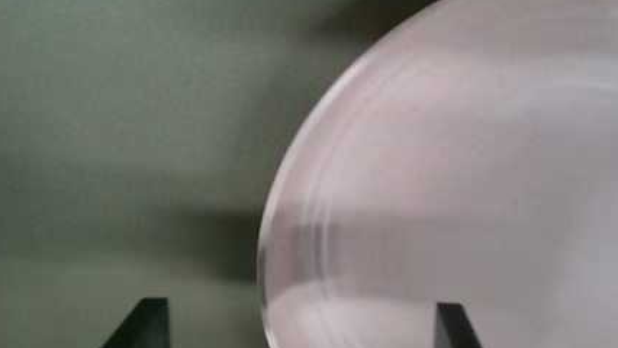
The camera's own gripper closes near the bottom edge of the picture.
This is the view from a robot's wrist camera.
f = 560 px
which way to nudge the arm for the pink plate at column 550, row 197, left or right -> From what I can see, right.
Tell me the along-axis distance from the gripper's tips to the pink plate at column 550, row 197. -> Close to 2.8 cm.
